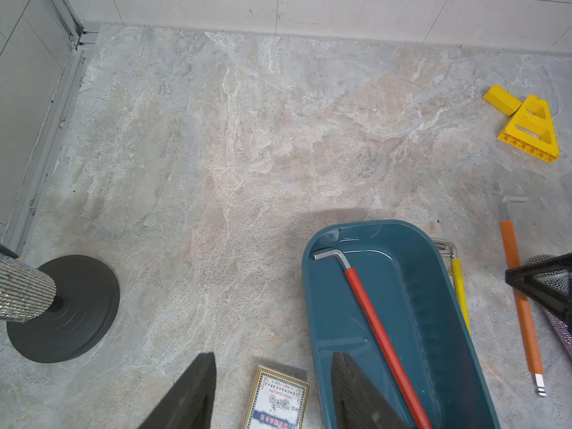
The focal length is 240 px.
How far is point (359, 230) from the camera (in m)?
0.303
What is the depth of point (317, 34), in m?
0.485
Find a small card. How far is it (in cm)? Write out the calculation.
Pixel: (279, 394)
Edges: (251, 397), (304, 411)
Size in pixels = √((304 − 251)² + (411 − 397)²) = 55 px
Physical size ≈ 5.7 cm
Distance from the camera = focal length × physical size / size in pixels = 240 × 5.7 / 55 = 24.9 cm
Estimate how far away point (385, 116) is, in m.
0.420
